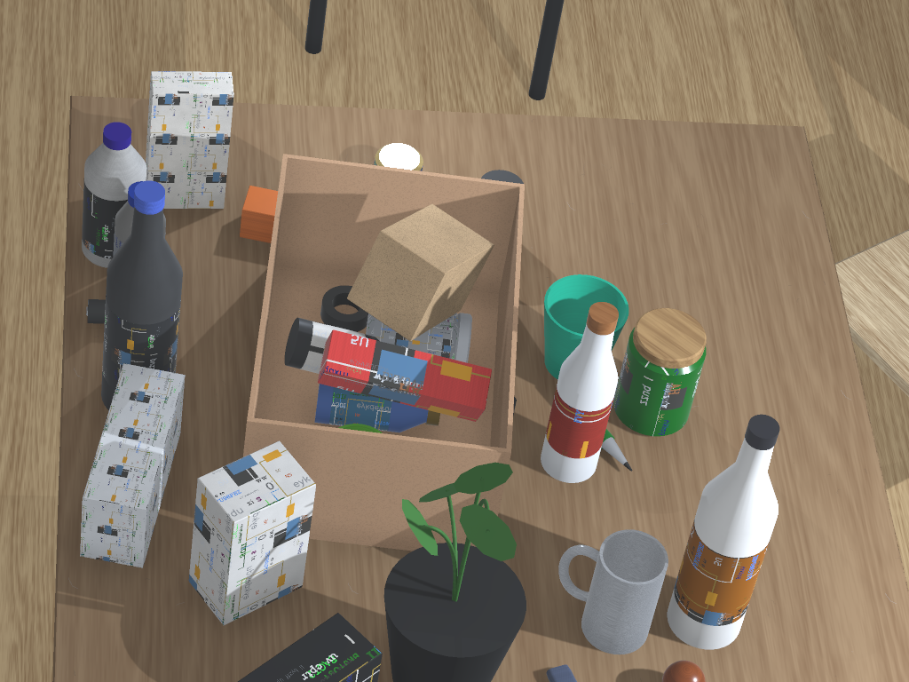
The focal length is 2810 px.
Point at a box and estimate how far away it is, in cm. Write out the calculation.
Position in the image: (405, 376)
Opposite edges: (323, 355), (486, 396)
Size in pixels = √((486 - 323)² + (396 - 355)²) = 168 px
Actual size ≈ 17.3 cm
Depth = focal length × actual size / size in pixels = 2810 × 17.3 / 168 = 289.4 cm
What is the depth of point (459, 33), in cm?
474.2
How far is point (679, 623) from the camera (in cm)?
282.0
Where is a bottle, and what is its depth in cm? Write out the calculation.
Position in the image: (727, 544)
Opposite edges: (694, 519), (768, 543)
Size in pixels = √((768 - 694)² + (543 - 519)²) = 78 px
Actual size ≈ 7.4 cm
Depth = focal length × actual size / size in pixels = 2810 × 7.4 / 78 = 266.6 cm
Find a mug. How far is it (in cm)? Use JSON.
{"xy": [620, 589], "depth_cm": 273.4}
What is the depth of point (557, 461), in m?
2.94
